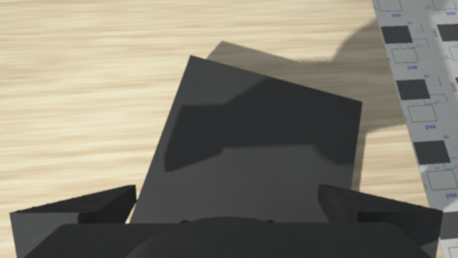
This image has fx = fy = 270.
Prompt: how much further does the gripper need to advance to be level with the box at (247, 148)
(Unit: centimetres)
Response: ~3.7 centimeters

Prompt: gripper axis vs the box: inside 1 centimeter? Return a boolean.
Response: False

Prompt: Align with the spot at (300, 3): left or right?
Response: Right

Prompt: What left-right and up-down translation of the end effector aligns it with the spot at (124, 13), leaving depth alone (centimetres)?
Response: Left: 9.9 centimeters; up: 12.8 centimeters

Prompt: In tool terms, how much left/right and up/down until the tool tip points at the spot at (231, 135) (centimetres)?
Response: Right: 0.3 centimeters; up: 2.6 centimeters

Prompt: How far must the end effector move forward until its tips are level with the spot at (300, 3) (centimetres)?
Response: ~13.9 centimeters

